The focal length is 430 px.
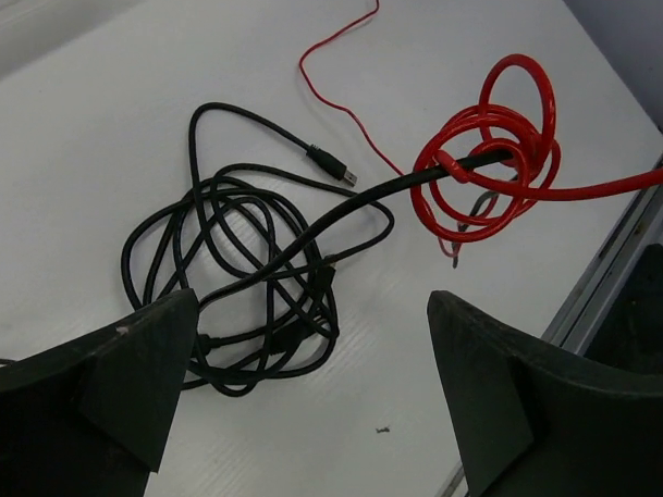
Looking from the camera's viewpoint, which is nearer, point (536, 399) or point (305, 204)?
point (536, 399)

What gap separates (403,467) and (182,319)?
0.883ft

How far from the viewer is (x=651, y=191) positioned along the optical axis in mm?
524

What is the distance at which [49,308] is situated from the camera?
10.44 inches

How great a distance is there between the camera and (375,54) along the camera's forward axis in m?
0.400

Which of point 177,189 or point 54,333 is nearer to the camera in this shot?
point 54,333

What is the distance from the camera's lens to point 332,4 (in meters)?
0.393

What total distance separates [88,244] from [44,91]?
11.0 centimetres

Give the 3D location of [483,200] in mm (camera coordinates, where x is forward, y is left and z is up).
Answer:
(410, -147, 46)

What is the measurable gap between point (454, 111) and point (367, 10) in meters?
0.128

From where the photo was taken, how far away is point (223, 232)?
302mm

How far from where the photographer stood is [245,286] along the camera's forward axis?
300mm

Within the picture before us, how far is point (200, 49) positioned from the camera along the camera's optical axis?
337mm

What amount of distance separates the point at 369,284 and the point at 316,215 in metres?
0.071

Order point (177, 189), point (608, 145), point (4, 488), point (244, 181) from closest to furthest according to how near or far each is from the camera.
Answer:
1. point (4, 488)
2. point (177, 189)
3. point (244, 181)
4. point (608, 145)

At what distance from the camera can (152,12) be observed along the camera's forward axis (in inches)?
12.89

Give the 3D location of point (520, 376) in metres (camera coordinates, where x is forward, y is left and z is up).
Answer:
(0.080, -0.036, -0.024)
